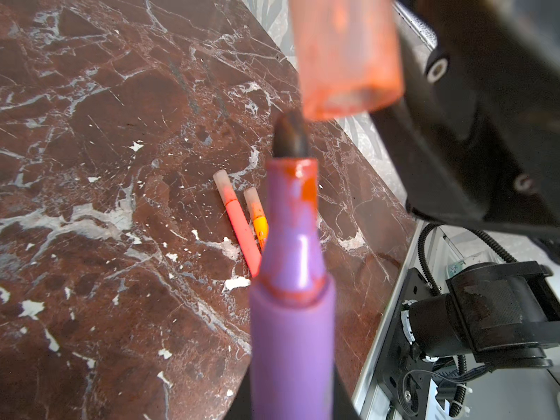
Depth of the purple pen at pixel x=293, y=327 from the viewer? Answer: I'd estimate 0.048 meters.
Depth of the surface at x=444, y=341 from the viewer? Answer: I'd estimate 0.257 meters.
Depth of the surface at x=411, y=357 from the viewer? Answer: I'd estimate 0.277 meters.
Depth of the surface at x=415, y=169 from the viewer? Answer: I'd estimate 0.060 meters.
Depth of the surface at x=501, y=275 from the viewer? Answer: I'd estimate 0.218 meters.
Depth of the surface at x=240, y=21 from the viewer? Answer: I'd estimate 0.495 meters.
